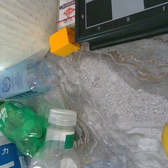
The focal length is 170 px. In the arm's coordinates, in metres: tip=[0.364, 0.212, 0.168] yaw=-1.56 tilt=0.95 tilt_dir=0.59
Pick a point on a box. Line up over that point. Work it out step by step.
Box: pixel (67, 6)
Spot straight below the gripper: (153, 125)
Offset right in the picture ≈ -0.108 m
Offset up in the picture ≈ 0.201 m
Picture right, in the arm's axes = (cos(yaw), sin(yaw)) = (cos(-1.56), sin(-1.56)) = (0.011, -1.000)
Picture up, in the arm's axes = (-sin(yaw), cos(yaw)) = (1.000, 0.011)
Move = offset right × picture right + offset up × picture up = -0.108 × (0.011, -1.000) + 0.201 × (1.000, 0.011) = (0.200, 0.110) m
Target = tip + move = (0.364, 0.212) + (0.200, 0.110) = (0.564, 0.322) m
Distance to move = √(0.200² + 0.110²) = 0.228 m
Lined up before the move (within 0.02 m)? 0.228 ≥ 0.02, so no
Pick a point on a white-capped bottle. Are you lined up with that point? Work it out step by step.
White-capped bottle: pixel (59, 131)
Spot straight below the gripper: (153, 125)
Offset right in the picture ≈ -0.112 m
Offset up in the picture ≈ -0.006 m
Picture right, in the arm's axes = (cos(yaw), sin(yaw)) = (cos(-1.56), sin(-1.56)) = (0.011, -1.000)
Picture up, in the arm's axes = (-sin(yaw), cos(yaw)) = (1.000, 0.011)
Move = offset right × picture right + offset up × picture up = -0.112 × (0.011, -1.000) + (-0.006) × (1.000, 0.011) = (-0.007, 0.112) m
Target = tip + move = (0.364, 0.212) + (-0.007, 0.112) = (0.357, 0.324) m
Distance to move = √((-0.007)² + 0.112²) = 0.112 m
Lined up (within 0.02 m)? 0.112 ≥ 0.02, so no
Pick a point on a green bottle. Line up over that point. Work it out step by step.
Green bottle: pixel (19, 124)
Spot straight below the gripper: (153, 125)
Offset right in the picture ≈ -0.185 m
Offset up in the picture ≈ 0.003 m
Picture right, in the arm's axes = (cos(yaw), sin(yaw)) = (cos(-1.56), sin(-1.56)) = (0.011, -1.000)
Picture up, in the arm's axes = (-sin(yaw), cos(yaw)) = (1.000, 0.011)
Move = offset right × picture right + offset up × picture up = -0.185 × (0.011, -1.000) + 0.003 × (1.000, 0.011) = (0.001, 0.185) m
Target = tip + move = (0.364, 0.212) + (0.001, 0.185) = (0.365, 0.397) m
Distance to move = √(0.001² + 0.185²) = 0.185 m
Lined up before the move (within 0.02 m)? 0.185 ≥ 0.02, so no
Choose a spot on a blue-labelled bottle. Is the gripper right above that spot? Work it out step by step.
Blue-labelled bottle: pixel (4, 158)
Spot straight below the gripper: (153, 125)
Offset right in the picture ≈ -0.226 m
Offset up in the picture ≈ -0.049 m
Picture right, in the arm's axes = (cos(yaw), sin(yaw)) = (cos(-1.56), sin(-1.56)) = (0.011, -1.000)
Picture up, in the arm's axes = (-sin(yaw), cos(yaw)) = (1.000, 0.011)
Move = offset right × picture right + offset up × picture up = -0.226 × (0.011, -1.000) + (-0.049) × (1.000, 0.011) = (-0.051, 0.225) m
Target = tip + move = (0.364, 0.212) + (-0.051, 0.225) = (0.313, 0.437) m
Distance to move = √((-0.051)² + 0.225²) = 0.231 m
Lined up (within 0.02 m)? 0.231 ≥ 0.02, so no
